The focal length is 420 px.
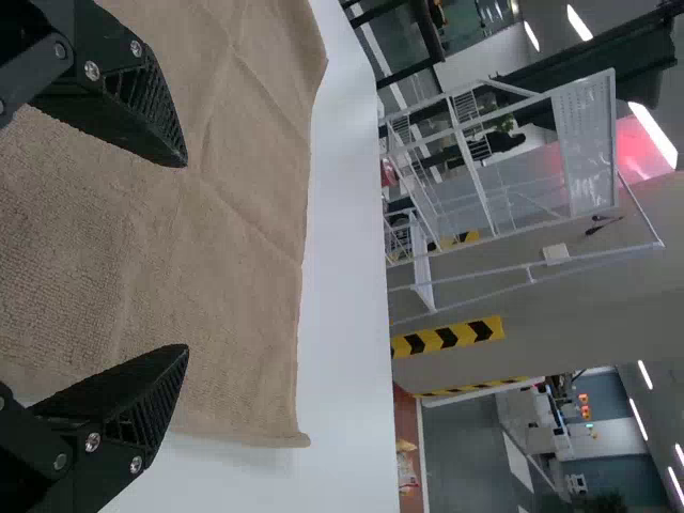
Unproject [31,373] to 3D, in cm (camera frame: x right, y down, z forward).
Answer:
(-14.8, 5.6, 19.5)

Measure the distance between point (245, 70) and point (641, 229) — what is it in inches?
91.09

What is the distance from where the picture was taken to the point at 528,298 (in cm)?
223.2

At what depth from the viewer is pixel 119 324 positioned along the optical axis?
24.3 centimetres

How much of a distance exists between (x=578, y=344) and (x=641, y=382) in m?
7.839

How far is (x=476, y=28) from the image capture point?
9.046m

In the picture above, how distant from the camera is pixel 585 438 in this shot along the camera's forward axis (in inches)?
367.72

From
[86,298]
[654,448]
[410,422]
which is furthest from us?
[654,448]

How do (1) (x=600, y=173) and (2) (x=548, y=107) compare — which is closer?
(1) (x=600, y=173)

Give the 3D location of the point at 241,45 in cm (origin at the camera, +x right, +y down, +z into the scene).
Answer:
(-11.9, -23.6, 47.2)

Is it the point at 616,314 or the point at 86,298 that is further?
the point at 616,314

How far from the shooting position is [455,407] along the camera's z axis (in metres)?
4.079

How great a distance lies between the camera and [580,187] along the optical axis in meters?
1.780

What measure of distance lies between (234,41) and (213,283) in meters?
0.294

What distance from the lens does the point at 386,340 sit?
63.4 centimetres

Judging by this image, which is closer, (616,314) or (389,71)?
(616,314)

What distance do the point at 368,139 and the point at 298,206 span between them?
0.431m

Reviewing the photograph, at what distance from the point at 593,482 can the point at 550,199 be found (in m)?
9.484

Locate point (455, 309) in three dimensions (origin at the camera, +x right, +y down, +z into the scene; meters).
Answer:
(0.622, 0.318, 2.408)

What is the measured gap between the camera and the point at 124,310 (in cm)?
24.9

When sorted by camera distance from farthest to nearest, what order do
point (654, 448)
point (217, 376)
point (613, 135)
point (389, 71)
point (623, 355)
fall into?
point (654, 448) → point (389, 71) → point (623, 355) → point (613, 135) → point (217, 376)

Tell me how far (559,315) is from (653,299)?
41.8 cm

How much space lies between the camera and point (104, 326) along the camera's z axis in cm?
23.4
